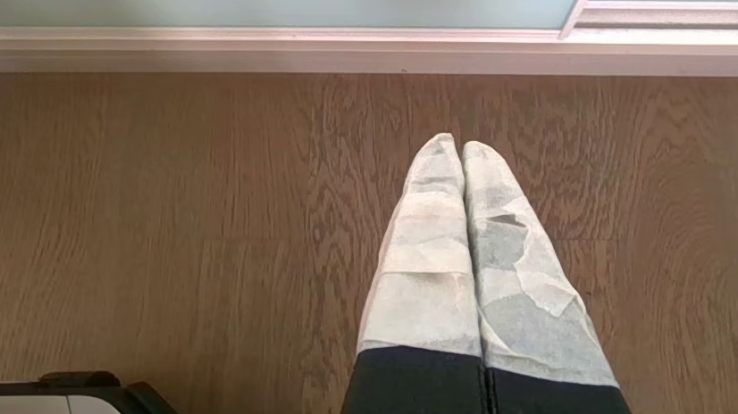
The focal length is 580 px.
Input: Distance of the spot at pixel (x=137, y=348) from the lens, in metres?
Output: around 0.716 m
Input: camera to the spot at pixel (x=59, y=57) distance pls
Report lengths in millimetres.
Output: around 770 mm
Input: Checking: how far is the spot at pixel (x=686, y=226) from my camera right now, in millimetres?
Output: around 717 mm
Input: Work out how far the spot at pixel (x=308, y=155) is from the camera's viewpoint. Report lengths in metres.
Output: around 0.761 m
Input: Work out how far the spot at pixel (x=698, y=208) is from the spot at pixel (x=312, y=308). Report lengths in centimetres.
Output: around 51.4 cm
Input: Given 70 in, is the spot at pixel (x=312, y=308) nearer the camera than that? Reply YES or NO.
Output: YES
